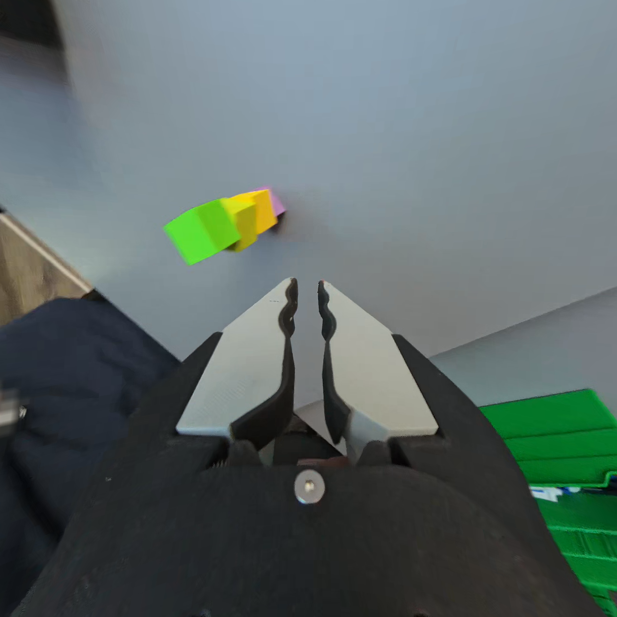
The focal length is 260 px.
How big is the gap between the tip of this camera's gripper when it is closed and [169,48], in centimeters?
20.1

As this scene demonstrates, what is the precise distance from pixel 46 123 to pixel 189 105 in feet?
0.59

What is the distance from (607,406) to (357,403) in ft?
1.25

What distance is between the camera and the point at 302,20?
0.503 feet

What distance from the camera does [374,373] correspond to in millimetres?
79

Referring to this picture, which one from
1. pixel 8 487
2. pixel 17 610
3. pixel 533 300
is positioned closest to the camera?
pixel 17 610

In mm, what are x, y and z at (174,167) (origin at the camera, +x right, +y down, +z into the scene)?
(-122, -128, 235)

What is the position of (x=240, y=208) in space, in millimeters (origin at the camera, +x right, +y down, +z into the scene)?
(-42, -61, 158)

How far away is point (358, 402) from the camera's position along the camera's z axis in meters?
0.07

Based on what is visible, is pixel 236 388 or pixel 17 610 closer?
pixel 17 610

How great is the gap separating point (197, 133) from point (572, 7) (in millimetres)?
231

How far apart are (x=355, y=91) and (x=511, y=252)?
148 millimetres

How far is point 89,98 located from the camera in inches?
8.96

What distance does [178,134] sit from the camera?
0.712 ft

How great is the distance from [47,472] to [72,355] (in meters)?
0.14

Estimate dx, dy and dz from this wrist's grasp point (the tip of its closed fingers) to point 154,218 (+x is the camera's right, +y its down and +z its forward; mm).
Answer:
(-163, -82, 123)

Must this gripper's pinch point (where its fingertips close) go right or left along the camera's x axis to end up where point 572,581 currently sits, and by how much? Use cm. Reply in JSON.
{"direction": "right", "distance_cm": 4.4}

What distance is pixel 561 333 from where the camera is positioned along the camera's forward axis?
25.0cm

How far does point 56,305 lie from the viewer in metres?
0.39

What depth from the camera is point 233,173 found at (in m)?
0.22

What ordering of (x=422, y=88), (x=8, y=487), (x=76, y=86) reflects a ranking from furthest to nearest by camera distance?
(x=8, y=487)
(x=76, y=86)
(x=422, y=88)

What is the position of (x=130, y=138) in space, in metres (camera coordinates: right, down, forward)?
(-0.161, -0.154, 0.235)

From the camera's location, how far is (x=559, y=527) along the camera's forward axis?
0.34 meters

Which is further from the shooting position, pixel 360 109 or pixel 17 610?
pixel 360 109

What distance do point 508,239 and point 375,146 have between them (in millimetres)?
110

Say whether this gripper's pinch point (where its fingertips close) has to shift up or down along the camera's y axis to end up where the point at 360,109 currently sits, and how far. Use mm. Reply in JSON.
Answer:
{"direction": "up", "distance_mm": 114}

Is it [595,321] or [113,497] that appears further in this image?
[595,321]
